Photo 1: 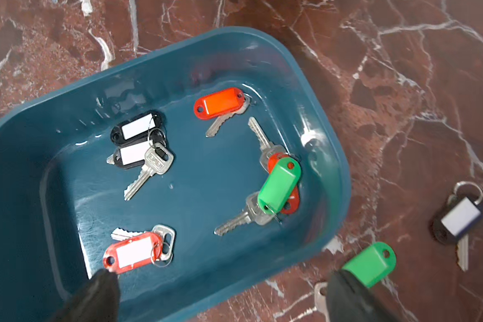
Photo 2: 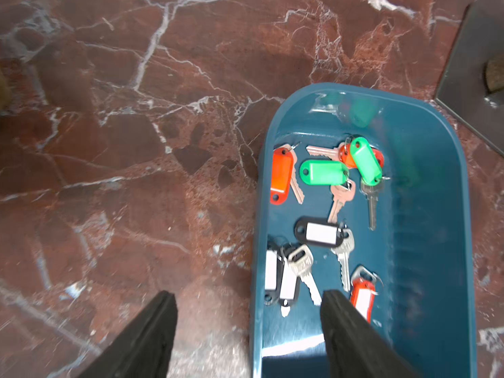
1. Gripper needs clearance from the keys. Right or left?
left
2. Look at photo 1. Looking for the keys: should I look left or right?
left
